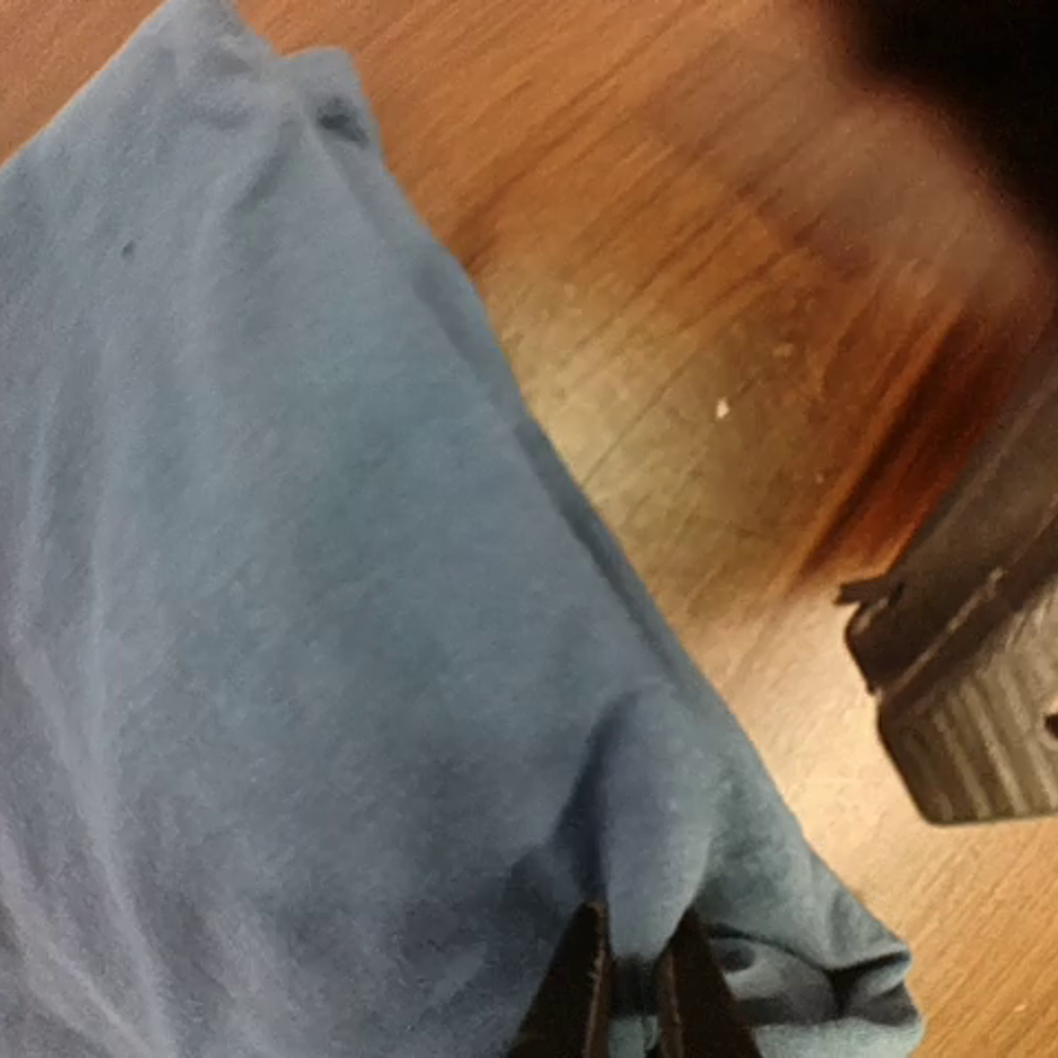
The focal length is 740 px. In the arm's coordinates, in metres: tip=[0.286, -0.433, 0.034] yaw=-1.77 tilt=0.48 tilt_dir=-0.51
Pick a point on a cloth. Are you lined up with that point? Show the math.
Cloth: at (303, 699)
Where the gripper would land: (634, 935)
Gap right in the image ≈ -0.050 m
Gap up in the image ≈ 0.030 m
Image right, in the arm's axes = (cos(yaw), sin(yaw)) = (cos(-1.77), sin(-1.77)) = (-0.198, -0.980)
Image up, in the arm's axes = (-sin(yaw), cos(yaw)) = (0.980, -0.198)
Move = gap right × image right + gap up × image up = -0.050 × (-0.198, -0.980) + 0.030 × (0.980, -0.198) = (0.039, 0.043) m
Goal = tip + move = (0.286, -0.433) + (0.039, 0.043) = (0.325, -0.390) m
Length of the move = √(0.039² + 0.043²) = 0.058 m
Lined up (within 0.02 m)? 0.058 ≥ 0.02, so no
